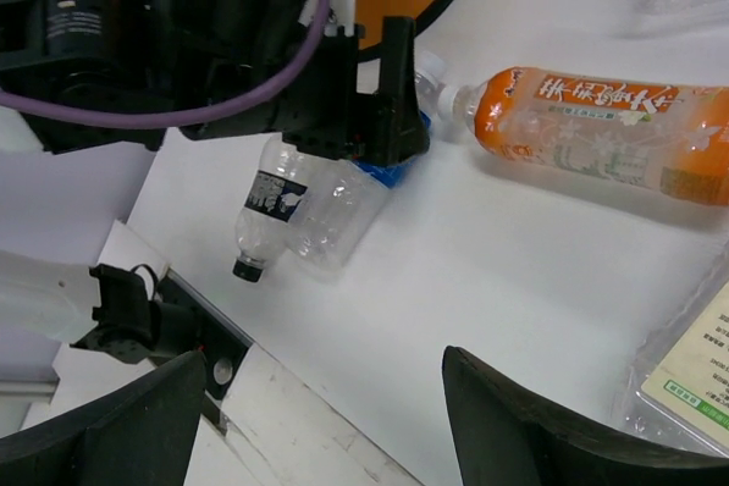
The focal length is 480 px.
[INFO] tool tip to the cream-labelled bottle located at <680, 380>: 192mm
